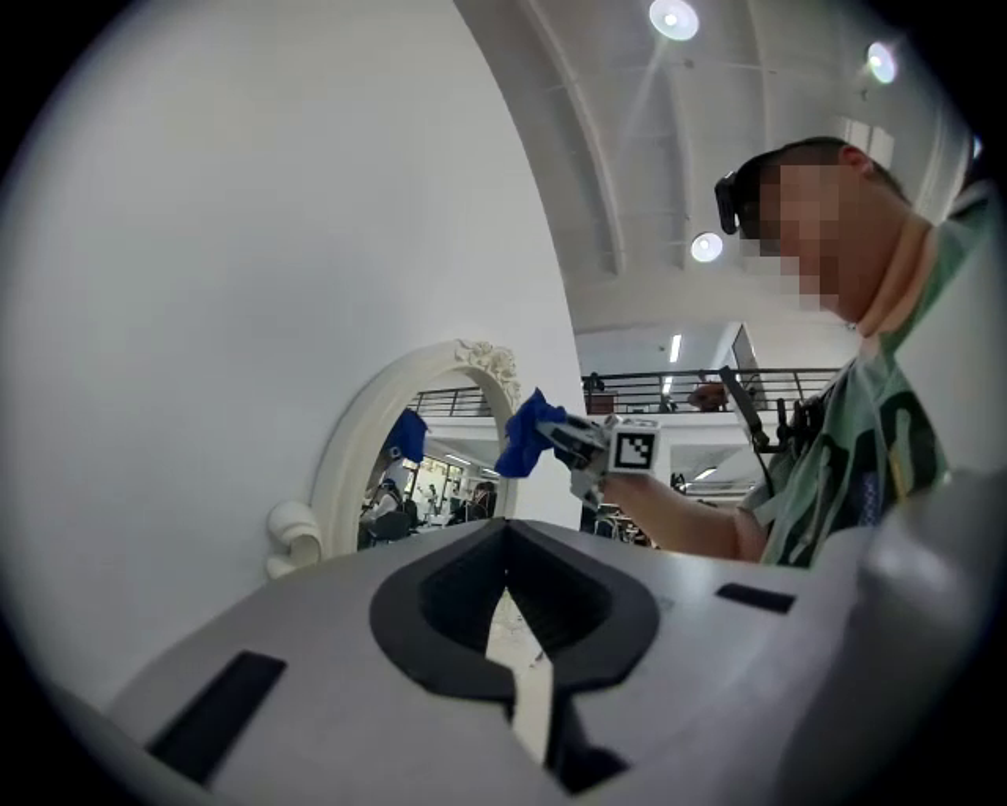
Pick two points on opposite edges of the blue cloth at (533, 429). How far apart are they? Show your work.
True span ≈ 13.4 cm
Opposite edges: (498, 473), (553, 406)
Span in the image = sqrt((553 - 498)^2 + (473 - 406)^2) = 87 px
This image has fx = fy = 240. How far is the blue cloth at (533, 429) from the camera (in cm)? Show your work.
Distance from the camera = focal length * true span / span in the image = 240 * 13.4 / 87 = 37.0 cm
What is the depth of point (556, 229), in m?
3.745
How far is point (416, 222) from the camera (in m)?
0.386
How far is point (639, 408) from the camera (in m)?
3.549
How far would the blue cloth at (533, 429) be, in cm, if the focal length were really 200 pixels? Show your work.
Distance from the camera = focal length * true span / span in the image = 200 * 13.4 / 87 = 30.8 cm
